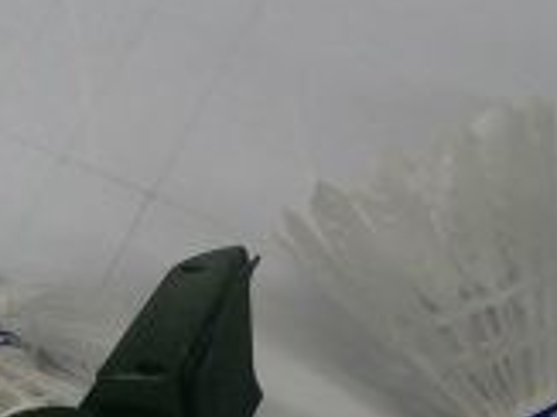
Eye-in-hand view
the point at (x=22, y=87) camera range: 231 millimeters
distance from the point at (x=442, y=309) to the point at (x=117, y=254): 99 millimeters
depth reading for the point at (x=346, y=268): 140 millimeters
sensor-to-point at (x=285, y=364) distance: 180 millimeters
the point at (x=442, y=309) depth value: 135 millimeters
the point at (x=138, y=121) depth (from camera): 217 millimeters
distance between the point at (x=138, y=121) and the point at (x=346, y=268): 99 millimeters
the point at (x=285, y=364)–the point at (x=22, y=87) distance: 117 millimeters
